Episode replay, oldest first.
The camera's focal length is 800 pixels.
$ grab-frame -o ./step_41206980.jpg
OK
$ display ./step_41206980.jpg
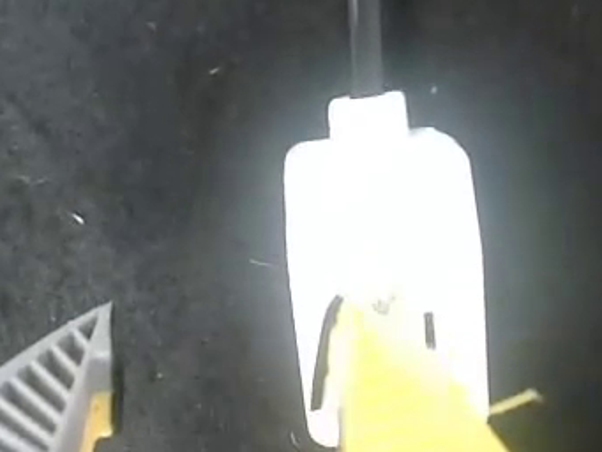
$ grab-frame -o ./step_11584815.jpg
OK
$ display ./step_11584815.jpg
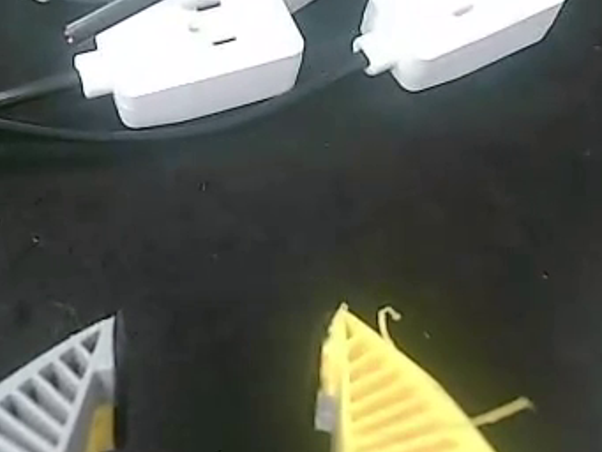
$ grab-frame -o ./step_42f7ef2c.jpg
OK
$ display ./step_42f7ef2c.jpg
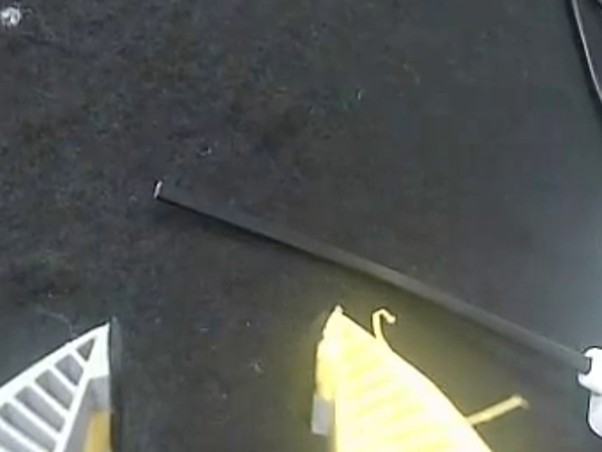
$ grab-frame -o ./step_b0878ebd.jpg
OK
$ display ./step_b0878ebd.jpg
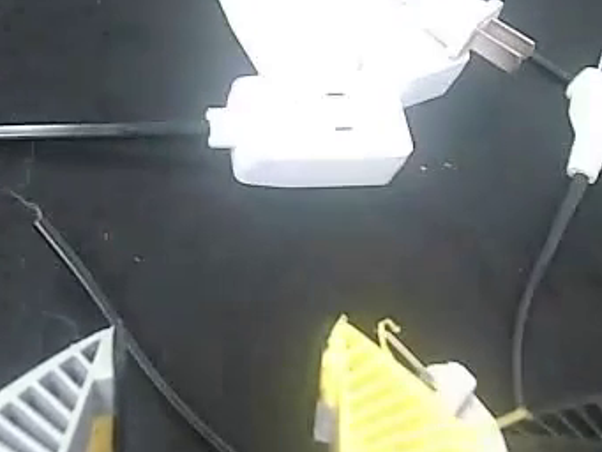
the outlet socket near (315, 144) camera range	22.4 cm
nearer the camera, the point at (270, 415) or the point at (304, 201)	The point at (270, 415)
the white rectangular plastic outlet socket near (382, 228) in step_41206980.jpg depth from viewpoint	13.1 cm
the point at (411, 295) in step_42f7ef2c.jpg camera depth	23.5 cm
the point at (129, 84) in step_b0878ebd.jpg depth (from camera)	23.6 cm
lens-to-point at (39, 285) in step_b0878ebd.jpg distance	19.8 cm
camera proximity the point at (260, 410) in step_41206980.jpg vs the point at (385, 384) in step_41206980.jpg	The point at (385, 384) in step_41206980.jpg
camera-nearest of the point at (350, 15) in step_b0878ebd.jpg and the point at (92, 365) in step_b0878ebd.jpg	The point at (92, 365) in step_b0878ebd.jpg
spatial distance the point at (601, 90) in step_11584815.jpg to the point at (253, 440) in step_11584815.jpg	14.3 cm
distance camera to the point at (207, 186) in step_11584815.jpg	20.0 cm
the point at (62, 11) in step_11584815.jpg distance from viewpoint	21.7 cm
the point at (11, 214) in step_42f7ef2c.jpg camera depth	19.5 cm
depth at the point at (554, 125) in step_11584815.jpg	23.0 cm
